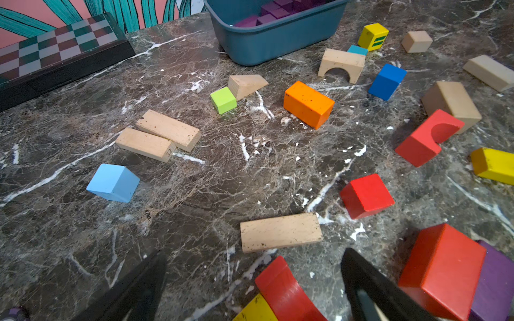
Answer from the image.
Would sliding the red arch a little leftward in the image bring it nearer to the light blue block at pixel column 114, row 181?
Yes.

If the photo were rotated a quarter turn counterclockwise, would the light blue block at pixel column 114, row 181 end up nearer the top or bottom?
Bottom.

Ranking the objects by how close they appear to the image's bottom edge, closest first, does the red arch rank above the light blue block at pixel column 114, row 181?
Yes.

